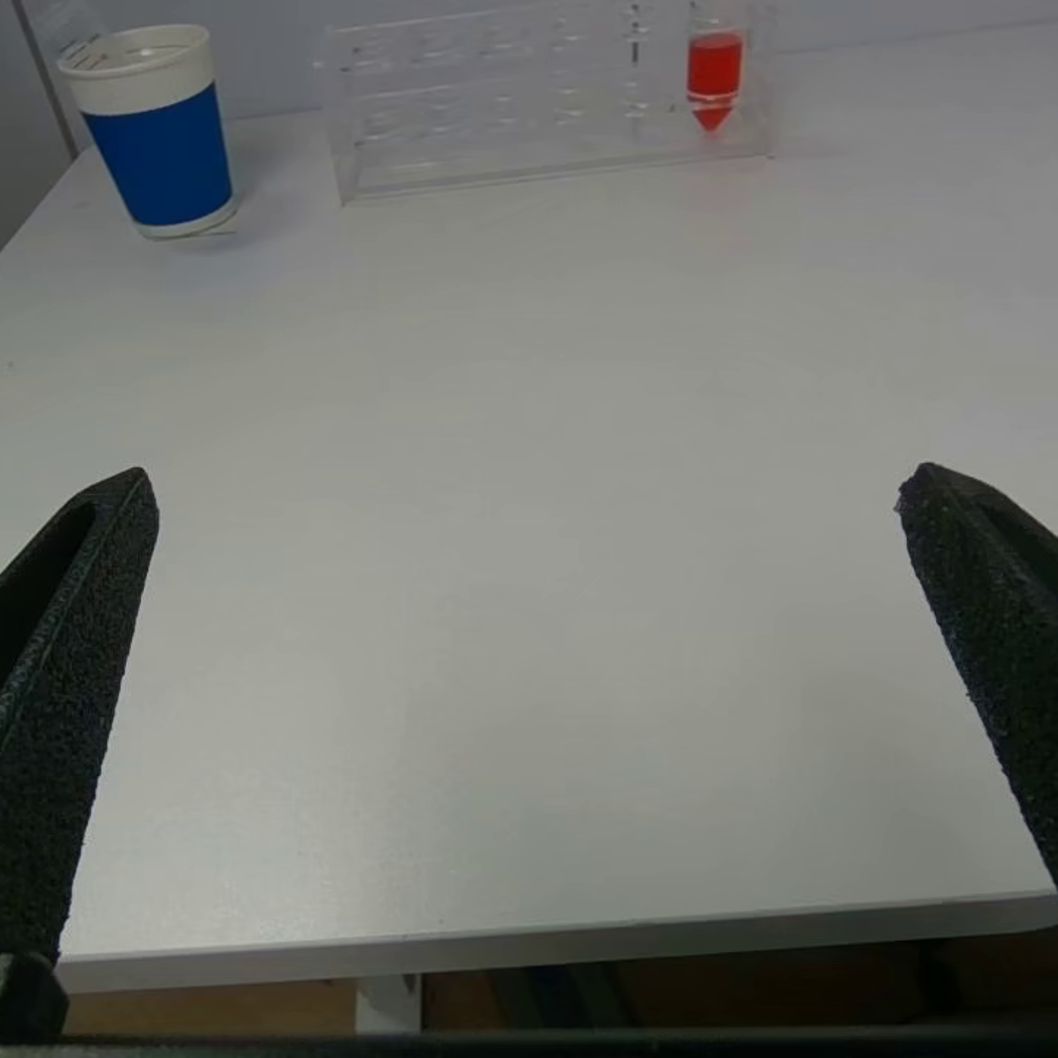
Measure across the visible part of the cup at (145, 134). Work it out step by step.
True span ~ 6.6 cm
Edge pixels: (96, 142), (221, 122)
Apparent span = sqrt((221 - 96)**2 + (142 - 122)**2) = 127 px
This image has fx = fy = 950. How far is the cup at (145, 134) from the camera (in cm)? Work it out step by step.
Depth = focal length * true span / apparent span = 950 * 6.6 / 127 = 49.4 cm
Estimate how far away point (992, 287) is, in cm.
39.1
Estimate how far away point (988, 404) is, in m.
0.334
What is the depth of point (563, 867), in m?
0.224
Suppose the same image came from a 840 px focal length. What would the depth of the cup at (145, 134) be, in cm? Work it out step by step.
Depth = focal length * true span / apparent span = 840 * 6.6 / 127 = 43.7 cm
